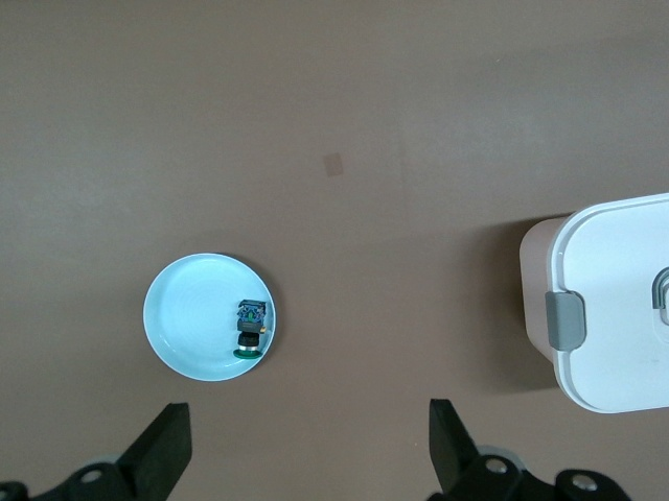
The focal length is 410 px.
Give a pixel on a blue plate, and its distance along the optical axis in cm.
<188, 314>, 58.0 cm

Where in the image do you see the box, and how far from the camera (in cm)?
<618, 302>, 42.1 cm

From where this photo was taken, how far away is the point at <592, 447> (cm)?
60.7 cm.

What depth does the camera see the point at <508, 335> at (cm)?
58.6 cm.

